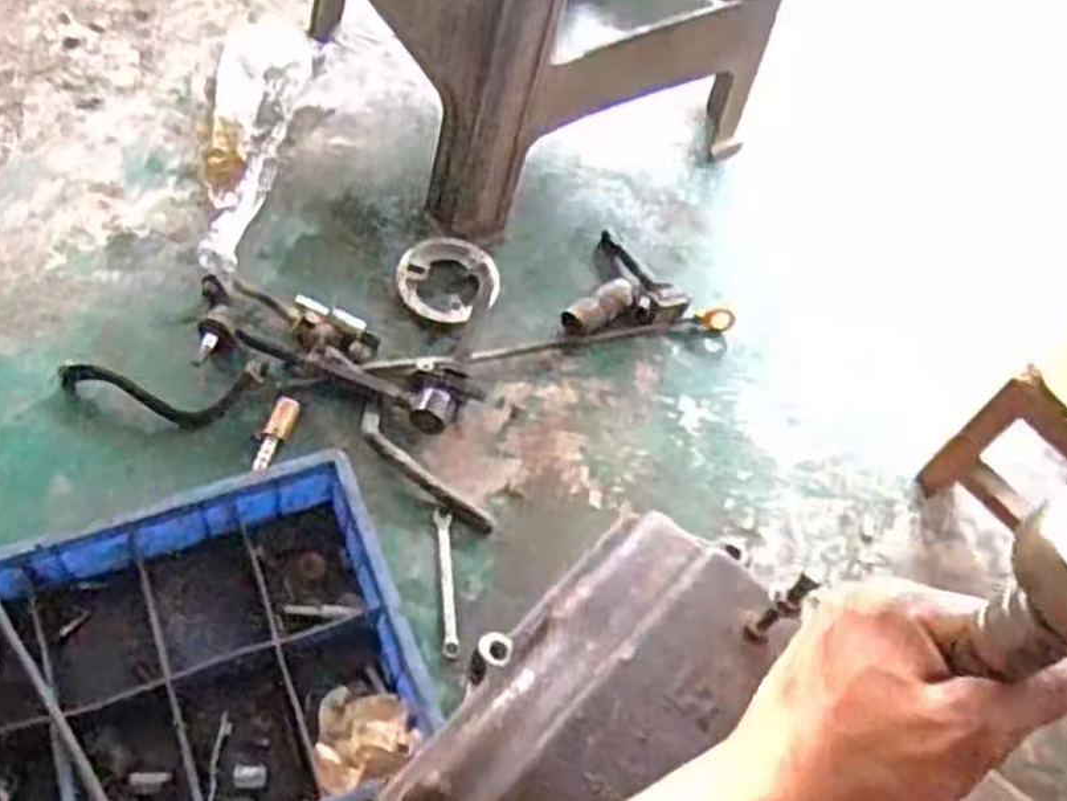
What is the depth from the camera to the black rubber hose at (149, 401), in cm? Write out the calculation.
Edges: (59, 381), (264, 380)
True span parallel to the image plane ≈ 22.8 cm
Apparent span = √((264 - 59)² + (381 - 380)²) = 205 px
Focal length ≈ 1020 px
Depth = focal length · true span / apparent span = 1020 · 22.8 / 205 = 113.4 cm
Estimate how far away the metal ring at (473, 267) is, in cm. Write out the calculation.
Edges: (394, 281), (500, 281)
True span parallel to the image plane ≈ 12.7 cm
Apparent span = 500 - 394 = 106 px
Depth = focal length · true span / apparent span = 1020 · 12.7 / 106 = 122.2 cm
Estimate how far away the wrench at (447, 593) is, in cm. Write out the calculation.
Edges: (441, 508), (450, 660)
True span parallel to the image plane ≈ 16.1 cm
Apparent span = √((450 - 441)² + (660 - 508)²) = 152 px
Depth = focal length · true span / apparent span = 1020 · 16.1 / 152 = 108.0 cm
